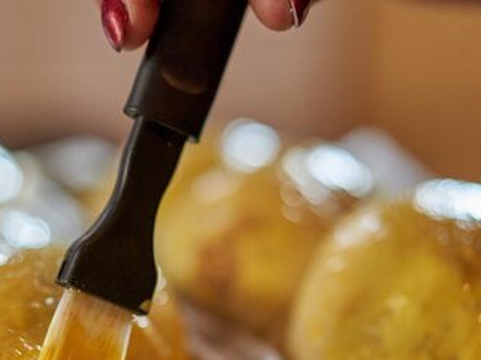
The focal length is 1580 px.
I need to know which of the surface at (x=281, y=260) and the surface at (x=117, y=217) is farther from the camera.
The surface at (x=281, y=260) is further away.
How far back from the lens is the brush ferrule near (x=127, y=224)?
Roughly 0.486 m from the viewpoint.
Range to the surface at (x=206, y=50)?
The camera is 0.491 m from the surface at (x=206, y=50).
